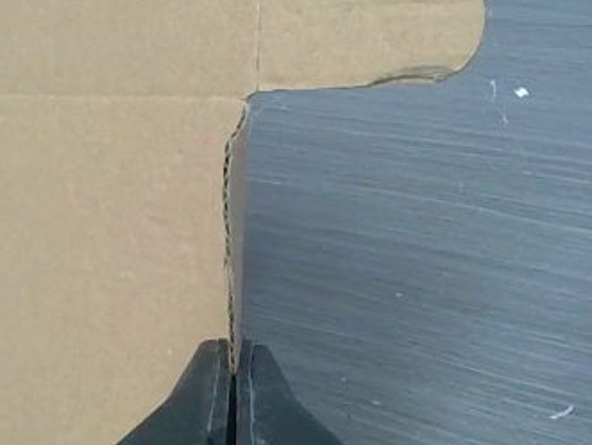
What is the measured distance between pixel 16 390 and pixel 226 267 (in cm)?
9.1

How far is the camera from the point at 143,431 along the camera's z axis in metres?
0.092

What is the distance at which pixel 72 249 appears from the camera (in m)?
0.210

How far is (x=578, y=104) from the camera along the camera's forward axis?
449mm

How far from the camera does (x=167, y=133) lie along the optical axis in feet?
0.630

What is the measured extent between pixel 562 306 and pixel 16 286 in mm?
277

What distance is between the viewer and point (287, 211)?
17.36 inches

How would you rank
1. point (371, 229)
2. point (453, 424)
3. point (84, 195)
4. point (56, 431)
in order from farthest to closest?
point (371, 229), point (453, 424), point (56, 431), point (84, 195)

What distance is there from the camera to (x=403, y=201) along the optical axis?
0.430m

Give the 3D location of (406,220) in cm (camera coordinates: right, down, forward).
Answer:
(6.5, 0.0, 42.2)

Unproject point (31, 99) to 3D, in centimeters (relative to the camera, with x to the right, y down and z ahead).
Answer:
(-8.0, -3.7, 20.8)

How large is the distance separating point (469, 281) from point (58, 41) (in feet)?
0.869

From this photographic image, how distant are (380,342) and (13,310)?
0.213 m

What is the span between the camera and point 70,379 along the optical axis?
21.9 cm

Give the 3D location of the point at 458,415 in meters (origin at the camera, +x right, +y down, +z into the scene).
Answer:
(0.081, 0.096, 0.350)

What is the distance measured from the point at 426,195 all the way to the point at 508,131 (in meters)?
0.068

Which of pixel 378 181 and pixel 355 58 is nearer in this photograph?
pixel 355 58

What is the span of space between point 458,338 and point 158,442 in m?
0.305

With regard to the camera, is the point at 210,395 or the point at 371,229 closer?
the point at 210,395

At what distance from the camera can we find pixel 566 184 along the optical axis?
417mm

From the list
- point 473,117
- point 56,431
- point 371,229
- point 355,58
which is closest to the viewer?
point 355,58

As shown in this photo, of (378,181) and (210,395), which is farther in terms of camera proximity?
(378,181)

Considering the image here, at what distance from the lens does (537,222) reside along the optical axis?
0.406 metres
